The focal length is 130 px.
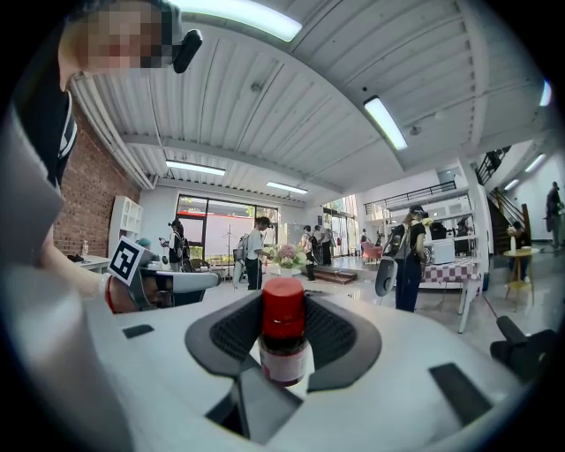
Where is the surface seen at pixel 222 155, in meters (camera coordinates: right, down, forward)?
(-1.172, -1.297, 2.310)

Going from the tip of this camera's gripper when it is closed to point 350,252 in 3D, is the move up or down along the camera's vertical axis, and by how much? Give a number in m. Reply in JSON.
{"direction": "down", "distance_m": 1.326}

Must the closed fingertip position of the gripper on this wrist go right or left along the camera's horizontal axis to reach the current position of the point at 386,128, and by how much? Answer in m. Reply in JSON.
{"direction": "right", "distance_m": 1.407}

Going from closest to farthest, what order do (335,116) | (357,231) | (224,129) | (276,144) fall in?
(335,116) < (224,129) < (276,144) < (357,231)

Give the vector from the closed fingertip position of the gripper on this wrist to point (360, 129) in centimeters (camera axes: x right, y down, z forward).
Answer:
(133.2, -162.7, 168.3)

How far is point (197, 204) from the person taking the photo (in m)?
3.86

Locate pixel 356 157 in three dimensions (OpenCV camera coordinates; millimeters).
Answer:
(1614, -1415, 2525)

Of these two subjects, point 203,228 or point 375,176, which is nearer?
point 375,176

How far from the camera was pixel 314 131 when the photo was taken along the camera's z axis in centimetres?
197.0

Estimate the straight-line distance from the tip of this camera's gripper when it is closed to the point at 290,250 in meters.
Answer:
0.45

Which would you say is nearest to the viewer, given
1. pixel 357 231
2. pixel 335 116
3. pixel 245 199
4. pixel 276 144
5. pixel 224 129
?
pixel 335 116

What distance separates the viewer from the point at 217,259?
395.1cm

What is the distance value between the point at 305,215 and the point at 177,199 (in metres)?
4.56

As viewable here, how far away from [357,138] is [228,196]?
3.99 m

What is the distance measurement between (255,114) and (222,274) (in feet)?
12.90

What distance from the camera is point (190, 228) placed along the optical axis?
371.2 cm

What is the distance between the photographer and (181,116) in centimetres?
143.5

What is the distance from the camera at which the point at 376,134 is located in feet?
5.39

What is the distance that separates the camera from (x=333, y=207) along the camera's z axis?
17.677 ft

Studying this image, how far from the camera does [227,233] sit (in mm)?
4227

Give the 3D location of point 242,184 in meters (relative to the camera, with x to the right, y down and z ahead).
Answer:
(-1.243, -1.194, 3.972)

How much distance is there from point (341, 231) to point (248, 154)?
476.5cm

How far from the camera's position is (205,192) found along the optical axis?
12.840 feet

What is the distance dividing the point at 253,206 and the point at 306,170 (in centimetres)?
238.1

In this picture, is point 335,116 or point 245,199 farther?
point 245,199

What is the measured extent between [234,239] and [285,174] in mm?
2729

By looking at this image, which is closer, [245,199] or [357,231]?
[245,199]
